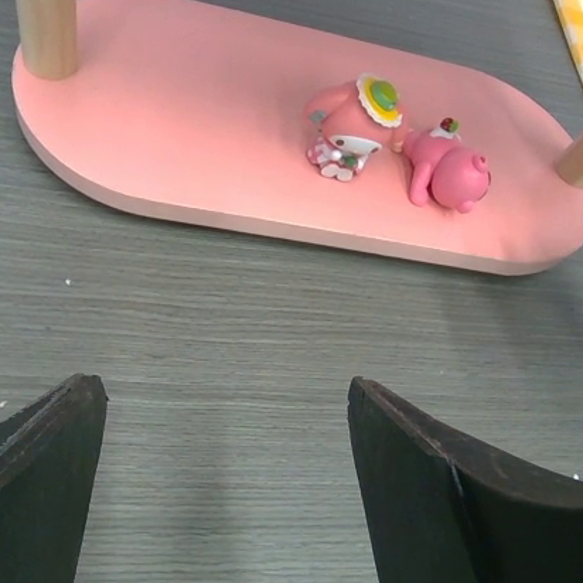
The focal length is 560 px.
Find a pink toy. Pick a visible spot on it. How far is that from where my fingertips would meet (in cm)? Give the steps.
Where the fingertips would meet: pixel (224, 392), depth ~ 14.9 cm
Pink toy: pixel (357, 115), depth ~ 28.5 cm
Forward = object depth - fingertip depth = 28.5 - 14.9 = 13.6 cm
Right of the fingertips ~ 6.5 cm
Down from the fingertips ~ -12.6 cm
Distance = sqrt(forward**2 + right**2 + down**2) = sqrt(13.6**2 + 6.5**2 + (-12.6)**2) = 19.6 cm
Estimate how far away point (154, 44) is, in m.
0.348
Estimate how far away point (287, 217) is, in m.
0.310
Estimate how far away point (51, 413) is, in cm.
11.4
